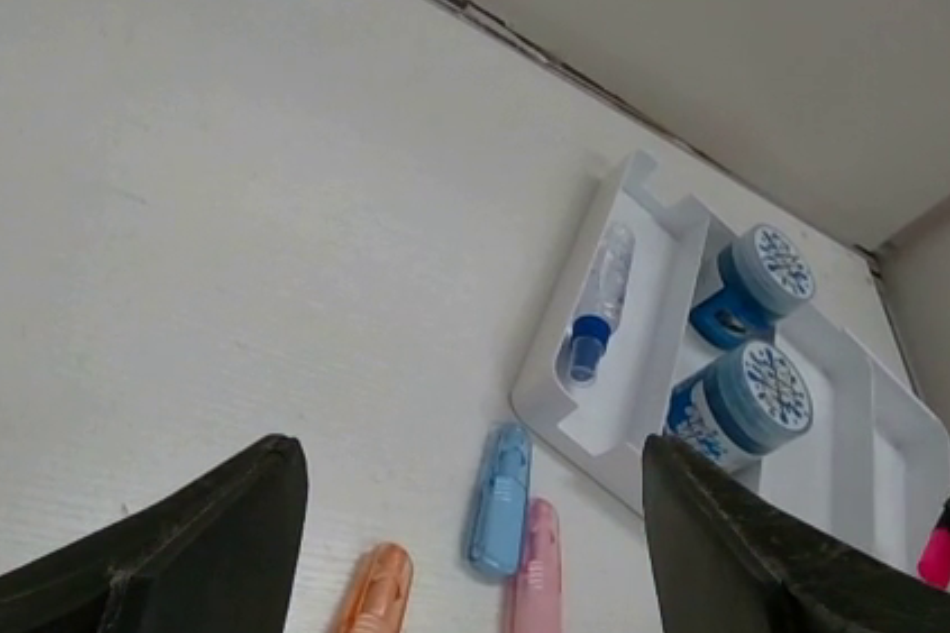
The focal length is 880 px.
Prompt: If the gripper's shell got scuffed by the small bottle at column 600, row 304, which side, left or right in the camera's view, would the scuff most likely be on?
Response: Right

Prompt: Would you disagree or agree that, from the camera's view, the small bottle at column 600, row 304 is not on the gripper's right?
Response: Disagree

